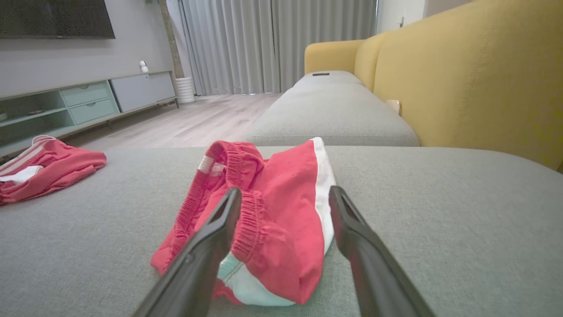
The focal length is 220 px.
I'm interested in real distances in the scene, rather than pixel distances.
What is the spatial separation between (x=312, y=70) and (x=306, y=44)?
96.8 centimetres

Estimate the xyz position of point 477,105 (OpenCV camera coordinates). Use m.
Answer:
(0.460, -0.166, 0.493)

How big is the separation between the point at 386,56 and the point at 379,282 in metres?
1.44

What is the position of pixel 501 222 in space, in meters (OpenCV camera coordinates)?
(0.248, 0.052, 0.234)

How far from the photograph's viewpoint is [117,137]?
6.600ft

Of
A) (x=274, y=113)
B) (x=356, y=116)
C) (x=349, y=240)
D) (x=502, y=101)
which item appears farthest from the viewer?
(x=274, y=113)

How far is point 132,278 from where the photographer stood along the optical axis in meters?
0.21

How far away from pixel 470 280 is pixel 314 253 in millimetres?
137

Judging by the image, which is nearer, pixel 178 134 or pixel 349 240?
pixel 349 240

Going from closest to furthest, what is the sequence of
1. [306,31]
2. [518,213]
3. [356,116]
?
[518,213] < [356,116] < [306,31]

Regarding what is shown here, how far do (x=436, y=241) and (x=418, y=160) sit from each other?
0.20m

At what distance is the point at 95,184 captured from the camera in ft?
1.22

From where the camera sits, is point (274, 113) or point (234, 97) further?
point (234, 97)

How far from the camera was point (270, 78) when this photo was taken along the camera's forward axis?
375.7cm

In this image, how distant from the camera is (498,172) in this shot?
13.09 inches

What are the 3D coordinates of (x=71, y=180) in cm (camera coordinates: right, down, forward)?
(-37.7, 0.9, 37.5)

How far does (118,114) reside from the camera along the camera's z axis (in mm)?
2156

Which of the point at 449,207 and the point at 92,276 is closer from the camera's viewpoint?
the point at 92,276

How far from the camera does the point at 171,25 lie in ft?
10.05

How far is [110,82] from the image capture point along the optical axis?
6.695ft

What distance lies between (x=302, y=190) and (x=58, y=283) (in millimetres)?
272

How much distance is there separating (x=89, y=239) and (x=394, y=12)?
2.89 metres

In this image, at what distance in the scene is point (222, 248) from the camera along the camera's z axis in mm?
81
